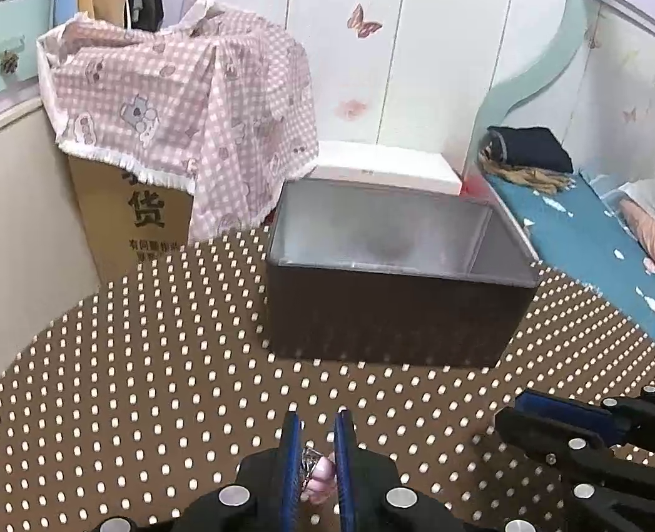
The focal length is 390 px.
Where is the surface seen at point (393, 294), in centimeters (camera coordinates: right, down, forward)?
(3.2, 1.3, 18.8)

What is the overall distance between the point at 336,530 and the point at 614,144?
1.959 m

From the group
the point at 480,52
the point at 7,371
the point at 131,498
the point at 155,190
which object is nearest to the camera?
the point at 131,498

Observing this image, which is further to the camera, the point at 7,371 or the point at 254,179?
the point at 254,179

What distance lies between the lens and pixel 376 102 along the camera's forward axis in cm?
144.2

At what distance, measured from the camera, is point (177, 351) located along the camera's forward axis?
0.216 m

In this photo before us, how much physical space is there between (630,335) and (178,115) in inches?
31.52

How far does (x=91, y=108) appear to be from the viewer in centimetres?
71.6

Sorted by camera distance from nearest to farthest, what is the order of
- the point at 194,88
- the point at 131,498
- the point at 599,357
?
1. the point at 131,498
2. the point at 599,357
3. the point at 194,88

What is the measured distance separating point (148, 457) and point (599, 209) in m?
1.641

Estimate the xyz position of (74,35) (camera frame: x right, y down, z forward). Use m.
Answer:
(-0.592, -0.591, 0.665)

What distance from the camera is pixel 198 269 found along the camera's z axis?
0.280 meters

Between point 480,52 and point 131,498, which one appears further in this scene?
point 480,52

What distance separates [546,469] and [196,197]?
72.4 centimetres

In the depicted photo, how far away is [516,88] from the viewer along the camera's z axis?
1.319 metres

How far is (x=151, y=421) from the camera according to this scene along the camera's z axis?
0.176 metres

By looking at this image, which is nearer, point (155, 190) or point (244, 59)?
point (244, 59)

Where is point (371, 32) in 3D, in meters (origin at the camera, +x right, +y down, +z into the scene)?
(0.167, -0.892, 1.271)

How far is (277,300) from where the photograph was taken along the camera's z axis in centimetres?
19.3

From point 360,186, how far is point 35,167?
853mm

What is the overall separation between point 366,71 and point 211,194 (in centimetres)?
95.2

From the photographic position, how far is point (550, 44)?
1.185 m

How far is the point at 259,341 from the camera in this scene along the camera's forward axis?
0.749 ft
